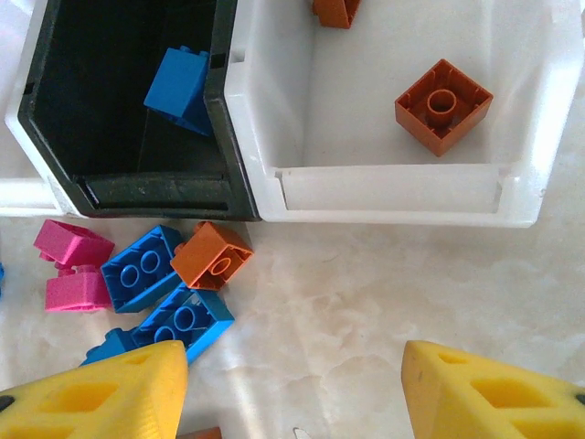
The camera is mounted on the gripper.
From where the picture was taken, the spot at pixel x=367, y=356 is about 0.180m away.
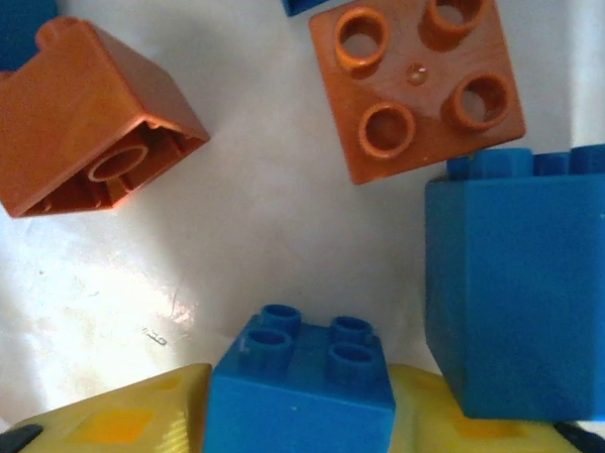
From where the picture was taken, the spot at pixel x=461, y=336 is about 0.064m away.
